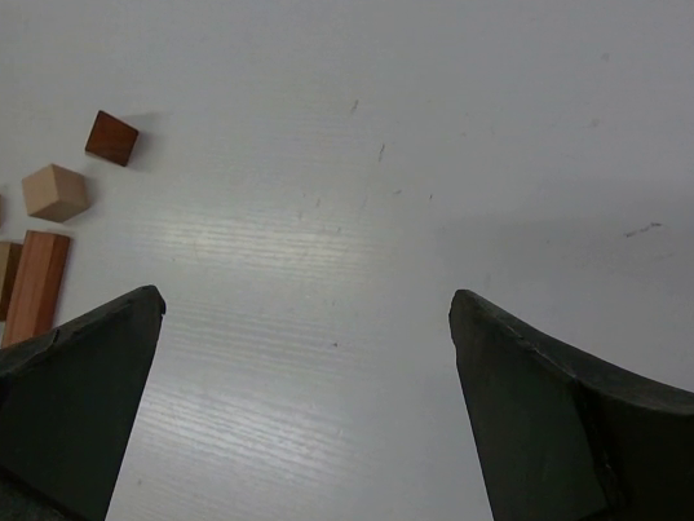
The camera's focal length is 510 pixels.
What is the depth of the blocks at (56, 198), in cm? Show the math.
True size ≈ 4.4 cm
Edges: (51, 164), (60, 222)
Size in pixels = √((60 - 51)² + (222 - 164)²) = 59 px
Depth = focal length × true size / size in pixels = 510 × 4.4 / 59 = 38.0 cm
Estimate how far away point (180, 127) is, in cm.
36.8
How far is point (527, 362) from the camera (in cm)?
9.2
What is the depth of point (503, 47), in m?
0.306
